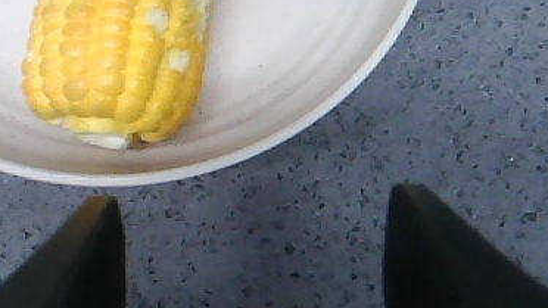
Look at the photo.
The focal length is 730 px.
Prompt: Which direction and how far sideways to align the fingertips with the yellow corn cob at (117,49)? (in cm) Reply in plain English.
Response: Measured sideways from the fingers, the position of the yellow corn cob at (117,49) is 3 cm to the left.

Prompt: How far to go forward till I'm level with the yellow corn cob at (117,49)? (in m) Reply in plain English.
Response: Only counting the approach direction, the yellow corn cob at (117,49) is forward of the fingertip plane by 0.07 m.

